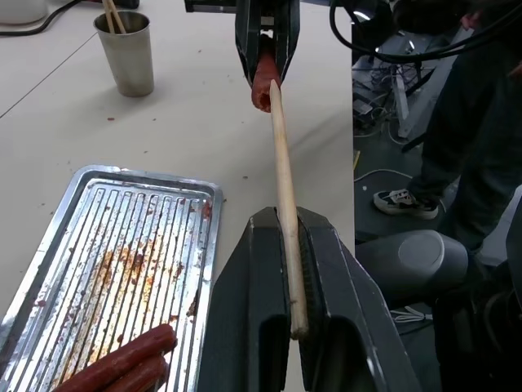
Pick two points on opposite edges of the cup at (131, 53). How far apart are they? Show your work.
True size: about 5.0 cm
Opposite edges: (106, 56), (151, 52)
Size in the image = sqrt((151 - 106)^2 + (56 - 52)^2) = 45 px
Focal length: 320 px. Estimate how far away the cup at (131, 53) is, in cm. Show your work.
Distance from the camera = focal length * true size / size in the image = 320 * 5.0 / 45 = 35.6 cm
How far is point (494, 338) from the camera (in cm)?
30.4
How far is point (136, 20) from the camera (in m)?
0.370
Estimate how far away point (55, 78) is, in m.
0.417
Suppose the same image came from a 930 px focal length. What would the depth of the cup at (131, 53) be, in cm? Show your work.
Distance from the camera = focal length * true size / size in the image = 930 * 5.0 / 45 = 103.3 cm
